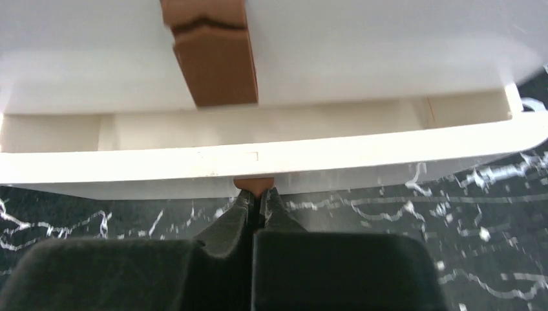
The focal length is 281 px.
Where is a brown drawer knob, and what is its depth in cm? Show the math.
Position in the image: (254, 183)
Edge pixels: (239, 189), (272, 186)
Size in the image = √((272 - 239)² + (189 - 186)²) = 33 px
Actual size ≈ 1.6 cm
Depth = focal length × actual size / size in the image = 281 × 1.6 / 33 = 13.6 cm
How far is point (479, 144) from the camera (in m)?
0.115
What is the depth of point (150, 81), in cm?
11.6
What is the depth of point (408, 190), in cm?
18.9
